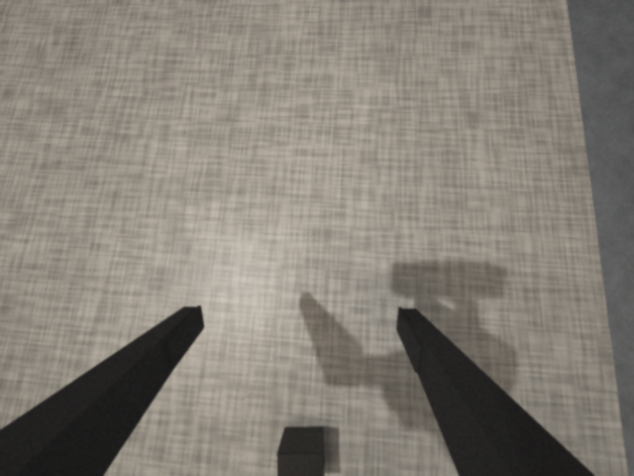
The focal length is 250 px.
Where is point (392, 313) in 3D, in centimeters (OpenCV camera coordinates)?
(5.7, 5.7, 18.5)

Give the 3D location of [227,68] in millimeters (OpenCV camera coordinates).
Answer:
(-83, -157, 228)

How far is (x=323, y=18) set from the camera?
232 millimetres

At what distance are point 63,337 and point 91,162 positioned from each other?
5.80 inches

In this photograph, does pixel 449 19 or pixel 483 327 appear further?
pixel 449 19

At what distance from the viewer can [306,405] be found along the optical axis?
17.7cm

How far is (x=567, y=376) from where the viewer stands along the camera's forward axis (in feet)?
0.57

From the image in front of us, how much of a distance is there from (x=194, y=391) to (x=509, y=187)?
290 mm

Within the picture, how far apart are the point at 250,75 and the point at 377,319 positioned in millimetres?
239

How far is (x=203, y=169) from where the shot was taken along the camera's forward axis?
0.695ft

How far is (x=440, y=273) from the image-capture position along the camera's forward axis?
18.8 centimetres

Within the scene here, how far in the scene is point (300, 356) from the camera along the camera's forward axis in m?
0.18

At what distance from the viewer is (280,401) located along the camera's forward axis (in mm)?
178

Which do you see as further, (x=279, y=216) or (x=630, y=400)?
(x=630, y=400)

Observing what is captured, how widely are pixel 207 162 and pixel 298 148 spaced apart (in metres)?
0.08

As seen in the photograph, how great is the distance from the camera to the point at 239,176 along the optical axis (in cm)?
20.9

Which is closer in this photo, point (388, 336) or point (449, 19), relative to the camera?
point (388, 336)
